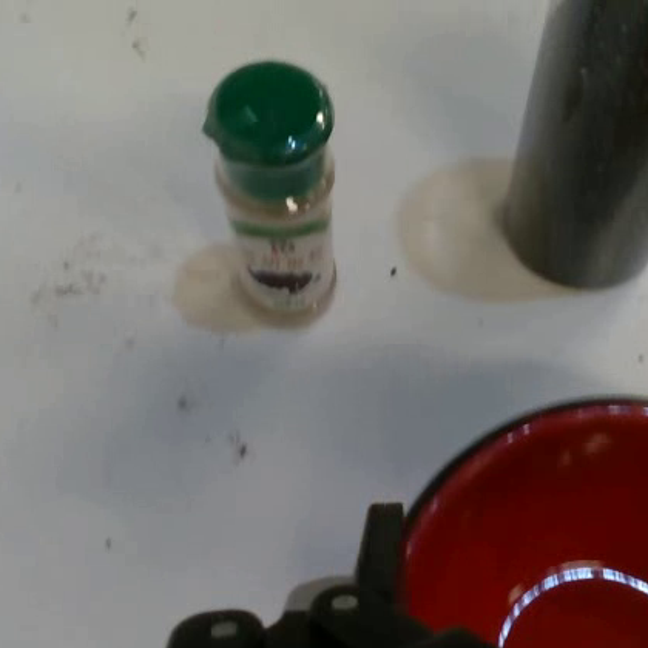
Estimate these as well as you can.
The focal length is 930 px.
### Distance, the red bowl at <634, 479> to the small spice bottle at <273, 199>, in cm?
Best guess: 14.7cm.

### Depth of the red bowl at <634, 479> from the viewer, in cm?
It's 30.6cm away.

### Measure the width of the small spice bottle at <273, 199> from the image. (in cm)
Around 3.6cm, I'd say.

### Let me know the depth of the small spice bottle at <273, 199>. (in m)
The small spice bottle at <273, 199> sits about 0.292m away.

